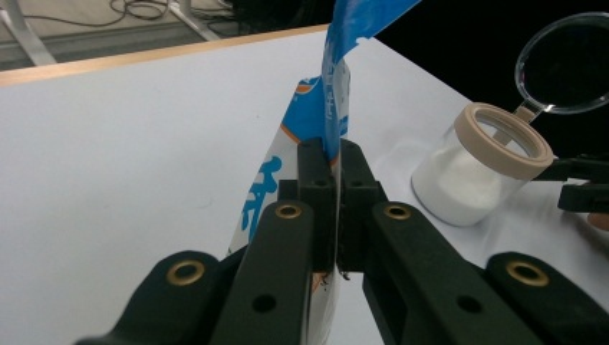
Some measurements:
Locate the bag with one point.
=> x=331, y=108
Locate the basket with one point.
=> not found
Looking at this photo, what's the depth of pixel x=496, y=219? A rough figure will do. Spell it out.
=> three hundred thirty millimetres
